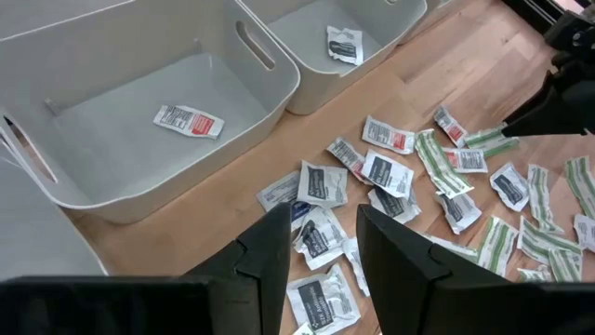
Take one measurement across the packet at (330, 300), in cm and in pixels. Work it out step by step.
Real size ≈ 5.4 cm
Opposite edges: (294, 315), (351, 292)
Size in the image = sqrt((351 - 294)^2 + (315 - 292)^2) = 61 px
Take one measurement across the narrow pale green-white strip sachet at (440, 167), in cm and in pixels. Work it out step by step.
Real size ≈ 8.3 cm
Opposite edges: (417, 134), (458, 193)
Size in the image = sqrt((458 - 417)^2 + (193 - 134)^2) = 72 px
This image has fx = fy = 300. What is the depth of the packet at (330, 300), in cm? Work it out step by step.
Distance from the camera = focal length * real size / size in the image = 300 * 5.4 / 61 = 26.6 cm
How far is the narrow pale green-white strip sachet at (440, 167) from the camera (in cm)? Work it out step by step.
Distance from the camera = focal length * real size / size in the image = 300 * 8.3 / 72 = 34.6 cm
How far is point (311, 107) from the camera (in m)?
0.322
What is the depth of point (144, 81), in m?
0.300
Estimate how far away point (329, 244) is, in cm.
27.8
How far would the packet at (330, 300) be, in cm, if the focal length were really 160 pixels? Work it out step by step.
Distance from the camera = focal length * real size / size in the image = 160 * 5.4 / 61 = 14.2 cm
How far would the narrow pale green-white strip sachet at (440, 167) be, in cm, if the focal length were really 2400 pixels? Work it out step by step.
Distance from the camera = focal length * real size / size in the image = 2400 * 8.3 / 72 = 276.7 cm
